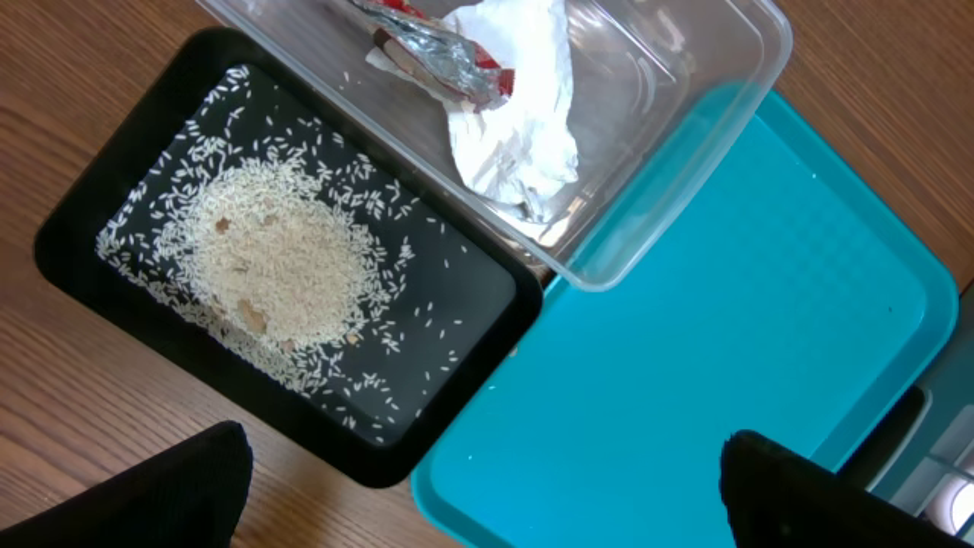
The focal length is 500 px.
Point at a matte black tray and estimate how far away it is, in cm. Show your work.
Position in the image: (484, 274)
Edge pixels: (115, 132), (461, 407)
Size in pixels = sqrt((461 - 115)^2 + (407 - 132)^2) = 442 px
True size: about 29.7 cm
Distance from the camera = focal length * true size / size in pixels = 500 * 29.7 / 442 = 33.6 cm
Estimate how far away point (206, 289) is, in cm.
33.8
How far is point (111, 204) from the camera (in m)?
0.322
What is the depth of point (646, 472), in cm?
40.6
